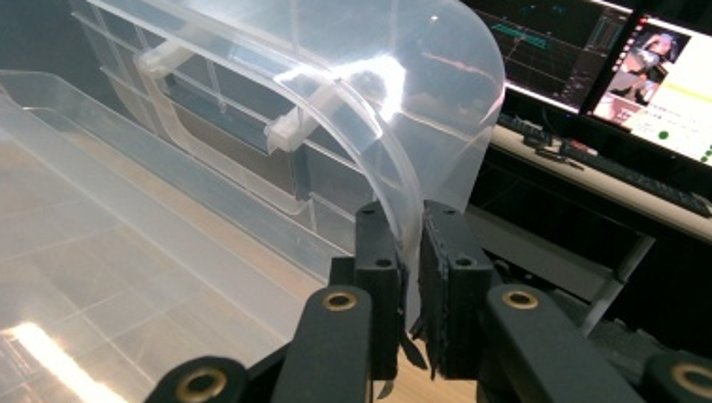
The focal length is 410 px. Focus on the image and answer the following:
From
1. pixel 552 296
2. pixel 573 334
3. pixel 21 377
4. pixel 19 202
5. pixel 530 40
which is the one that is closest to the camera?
pixel 573 334

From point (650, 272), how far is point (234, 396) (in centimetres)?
213.0

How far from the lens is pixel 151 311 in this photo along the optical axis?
24.8 cm

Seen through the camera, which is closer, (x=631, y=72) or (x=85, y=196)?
(x=85, y=196)

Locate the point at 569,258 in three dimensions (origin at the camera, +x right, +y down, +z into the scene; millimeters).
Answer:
(819, 220, 1529)

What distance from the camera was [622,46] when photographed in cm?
128.8

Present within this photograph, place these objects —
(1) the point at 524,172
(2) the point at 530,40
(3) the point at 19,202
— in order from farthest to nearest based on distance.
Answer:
1. (2) the point at 530,40
2. (1) the point at 524,172
3. (3) the point at 19,202

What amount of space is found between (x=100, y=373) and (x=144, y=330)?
29 mm

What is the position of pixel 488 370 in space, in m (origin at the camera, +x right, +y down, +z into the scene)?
(0.024, 0.031, 0.074)

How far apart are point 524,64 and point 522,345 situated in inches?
62.15

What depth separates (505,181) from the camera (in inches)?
70.32

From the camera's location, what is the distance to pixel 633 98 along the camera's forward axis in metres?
1.313

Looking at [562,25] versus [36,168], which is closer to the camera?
[36,168]

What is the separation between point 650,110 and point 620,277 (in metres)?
0.582

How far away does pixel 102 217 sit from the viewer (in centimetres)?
28.7

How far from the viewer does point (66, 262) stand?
26.6 centimetres

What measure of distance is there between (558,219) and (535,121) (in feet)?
1.714

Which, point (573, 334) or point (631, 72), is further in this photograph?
point (631, 72)

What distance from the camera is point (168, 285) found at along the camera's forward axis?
25.8 cm

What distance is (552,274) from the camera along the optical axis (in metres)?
1.561

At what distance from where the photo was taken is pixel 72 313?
0.245m

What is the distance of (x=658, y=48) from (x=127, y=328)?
158.1 cm

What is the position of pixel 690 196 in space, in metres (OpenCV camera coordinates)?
(1.036, -0.015, 1.219)
